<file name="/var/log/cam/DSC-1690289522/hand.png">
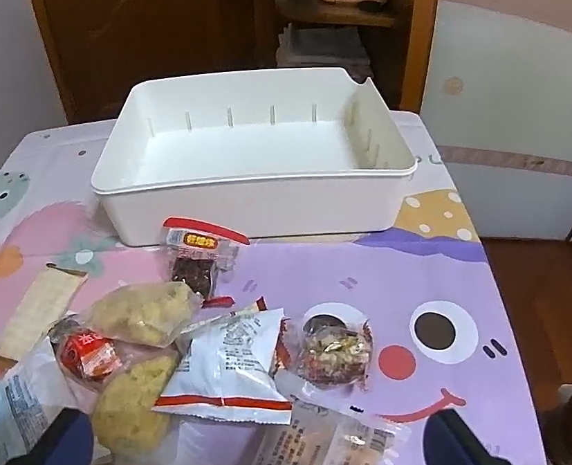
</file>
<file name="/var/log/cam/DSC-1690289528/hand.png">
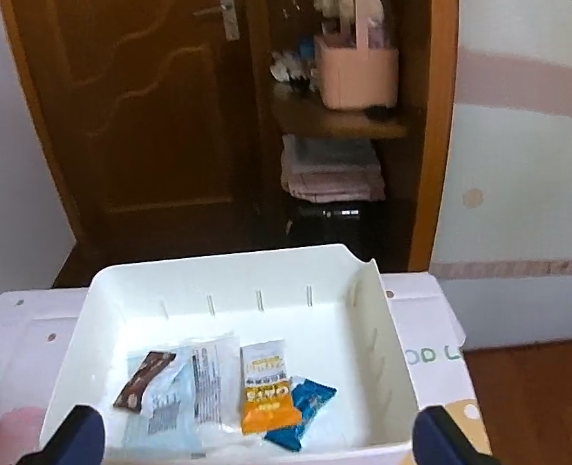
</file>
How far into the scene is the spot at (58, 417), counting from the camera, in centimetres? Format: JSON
{"result_cm": 30.9}
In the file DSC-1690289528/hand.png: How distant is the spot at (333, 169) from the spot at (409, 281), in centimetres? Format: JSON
{"result_cm": 69.6}
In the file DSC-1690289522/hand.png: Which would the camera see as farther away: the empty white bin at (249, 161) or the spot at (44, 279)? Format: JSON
{"result": "empty white bin at (249, 161)"}
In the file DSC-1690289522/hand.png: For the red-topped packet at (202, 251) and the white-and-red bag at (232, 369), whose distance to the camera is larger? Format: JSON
{"result": "red-topped packet"}
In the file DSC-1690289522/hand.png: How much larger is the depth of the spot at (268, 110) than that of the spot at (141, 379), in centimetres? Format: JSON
{"result_cm": 29.5}
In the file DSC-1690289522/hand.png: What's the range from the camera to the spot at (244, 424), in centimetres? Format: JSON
{"result_cm": 29.8}
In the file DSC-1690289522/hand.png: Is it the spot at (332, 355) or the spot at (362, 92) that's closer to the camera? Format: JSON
{"result": "spot at (332, 355)"}
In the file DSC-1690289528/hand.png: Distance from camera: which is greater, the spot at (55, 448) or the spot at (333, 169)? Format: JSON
{"result": "spot at (333, 169)"}
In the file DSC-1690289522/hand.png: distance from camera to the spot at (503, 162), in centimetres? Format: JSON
{"result_cm": 114.9}
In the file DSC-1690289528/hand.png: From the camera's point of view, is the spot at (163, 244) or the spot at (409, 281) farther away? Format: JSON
{"result": "spot at (163, 244)"}
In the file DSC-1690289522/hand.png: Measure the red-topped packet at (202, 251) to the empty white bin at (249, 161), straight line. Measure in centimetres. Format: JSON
{"result_cm": 19.5}
